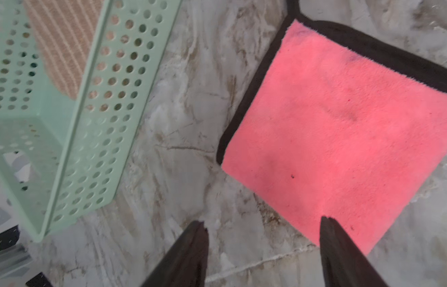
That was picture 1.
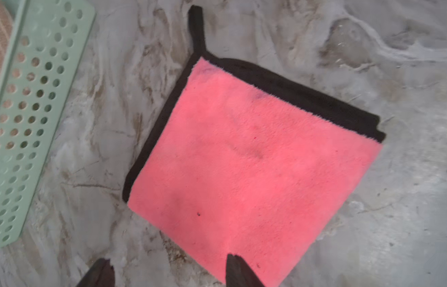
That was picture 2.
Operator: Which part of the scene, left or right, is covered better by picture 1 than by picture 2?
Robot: Left.
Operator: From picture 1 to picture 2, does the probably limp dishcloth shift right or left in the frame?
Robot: Left.
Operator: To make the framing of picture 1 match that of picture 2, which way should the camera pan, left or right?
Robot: Right.
